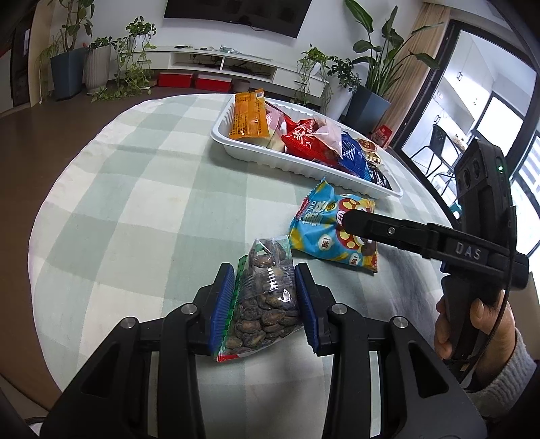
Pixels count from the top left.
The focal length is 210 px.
Question: From this vantage point, how far off is pixel (429, 226)?
1: 10.6 cm
2: 5.6 cm
Answer: 1

Question: What distance separates pixel (105, 229) from the camera?
1: 6.5 cm
2: 13.8 cm
Answer: 2

Question: How far does the camera sit from pixel (254, 377)?
1: 10.0 cm
2: 18.9 cm
Answer: 1

Question: depth of pixel (235, 374)
1: 9.8 cm
2: 6.1 cm
3: 15.7 cm
4: 25.0 cm
Answer: 1

Question: What's the camera's distance to pixel (349, 239)?
1: 16.7 cm
2: 11.0 cm
3: 4.8 cm
4: 7.3 cm
Answer: 1

Question: Need to know how much deeper pixel (368, 134) is than pixel (287, 385).
1: 799.0 cm
2: 309.3 cm
3: 192.5 cm
4: 497.2 cm
Answer: 3

